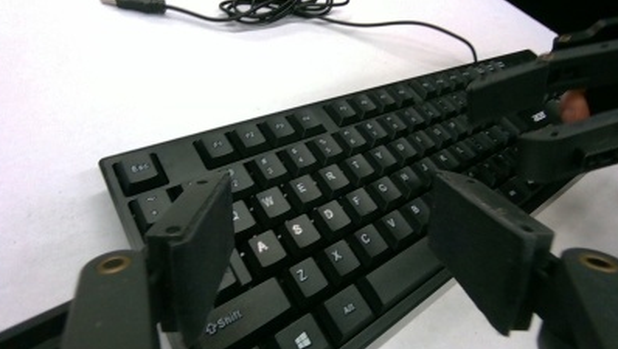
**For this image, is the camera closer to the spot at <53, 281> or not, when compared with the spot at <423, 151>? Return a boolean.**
true

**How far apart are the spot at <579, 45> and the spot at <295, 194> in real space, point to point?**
~179 mm

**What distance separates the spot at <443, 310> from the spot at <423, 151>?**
~94 mm

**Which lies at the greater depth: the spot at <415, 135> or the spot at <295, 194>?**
the spot at <415, 135>

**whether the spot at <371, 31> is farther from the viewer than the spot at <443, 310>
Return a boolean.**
true

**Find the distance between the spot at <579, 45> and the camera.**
~188 mm

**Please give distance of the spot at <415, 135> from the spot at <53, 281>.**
~205 mm

